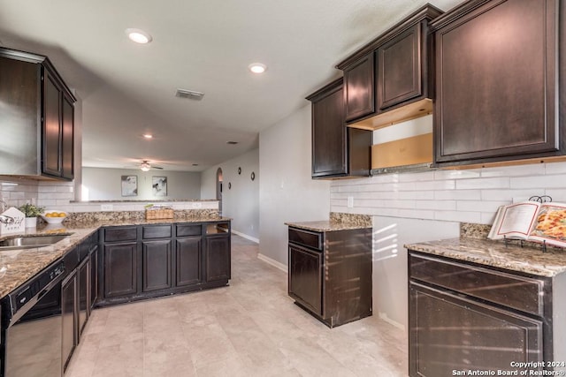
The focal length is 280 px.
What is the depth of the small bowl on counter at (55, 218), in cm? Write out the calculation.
Opposite edges: (41, 215), (66, 215)
Actual span: about 28.1 cm
Span in the image = 66 - 41 = 25 px
Depth = focal length * actual span / span in the image = 280 * 28.1 / 25 = 314.7 cm
